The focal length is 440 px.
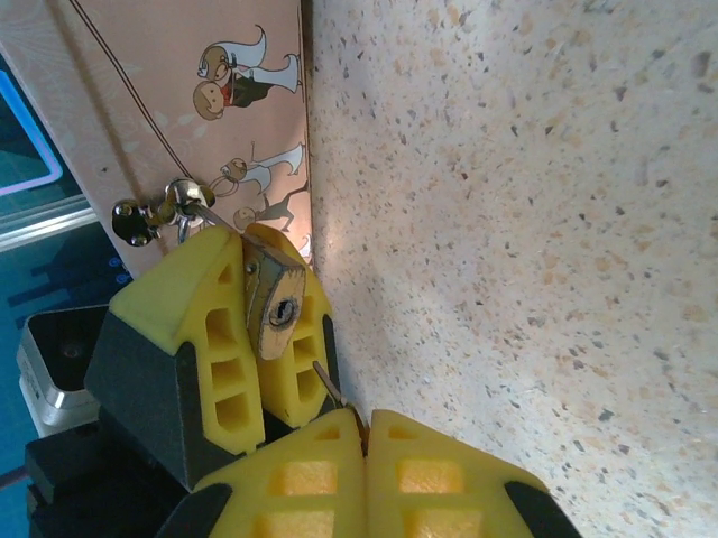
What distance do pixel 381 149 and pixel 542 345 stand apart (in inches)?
3.18

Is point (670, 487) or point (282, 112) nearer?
point (670, 487)

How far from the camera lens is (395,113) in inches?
5.34

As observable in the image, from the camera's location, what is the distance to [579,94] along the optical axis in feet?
0.277

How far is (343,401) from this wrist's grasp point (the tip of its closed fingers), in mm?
61

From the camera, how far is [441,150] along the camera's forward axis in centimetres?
12.4

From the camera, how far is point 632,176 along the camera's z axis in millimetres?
82

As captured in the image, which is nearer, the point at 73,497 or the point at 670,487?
the point at 670,487

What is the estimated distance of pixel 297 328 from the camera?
14.2 centimetres

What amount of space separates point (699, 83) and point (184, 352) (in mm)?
117

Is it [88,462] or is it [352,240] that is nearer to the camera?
[88,462]

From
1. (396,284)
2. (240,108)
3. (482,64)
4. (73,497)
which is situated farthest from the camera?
(396,284)

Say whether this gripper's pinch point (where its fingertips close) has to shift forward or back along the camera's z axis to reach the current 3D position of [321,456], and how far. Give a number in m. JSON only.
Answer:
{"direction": "back", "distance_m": 0.021}

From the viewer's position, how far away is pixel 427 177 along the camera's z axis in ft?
0.442

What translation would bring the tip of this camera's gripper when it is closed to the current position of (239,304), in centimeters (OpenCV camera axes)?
(-3.6, -2.6, 3.2)

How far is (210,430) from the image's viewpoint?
11.3cm

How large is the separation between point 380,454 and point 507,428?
0.096 meters

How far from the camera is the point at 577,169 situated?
0.091 metres

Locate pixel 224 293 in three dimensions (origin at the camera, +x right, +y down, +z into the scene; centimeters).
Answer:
(-3.8, 0.5, 12.1)

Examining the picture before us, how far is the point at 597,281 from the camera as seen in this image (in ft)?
0.319

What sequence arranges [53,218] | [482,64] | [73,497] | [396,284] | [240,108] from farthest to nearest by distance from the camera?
[53,218]
[396,284]
[240,108]
[73,497]
[482,64]

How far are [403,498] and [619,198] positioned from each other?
6.9 cm

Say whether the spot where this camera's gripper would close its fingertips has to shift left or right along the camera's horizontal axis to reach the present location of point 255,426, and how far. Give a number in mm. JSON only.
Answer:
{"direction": "left", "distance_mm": 31}

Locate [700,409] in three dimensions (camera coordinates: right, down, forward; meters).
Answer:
(0.069, 0.028, 0.088)

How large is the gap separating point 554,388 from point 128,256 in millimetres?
161

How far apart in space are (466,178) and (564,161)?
0.031 m

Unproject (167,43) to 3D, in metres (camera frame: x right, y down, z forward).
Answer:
(-0.058, -0.070, 0.132)
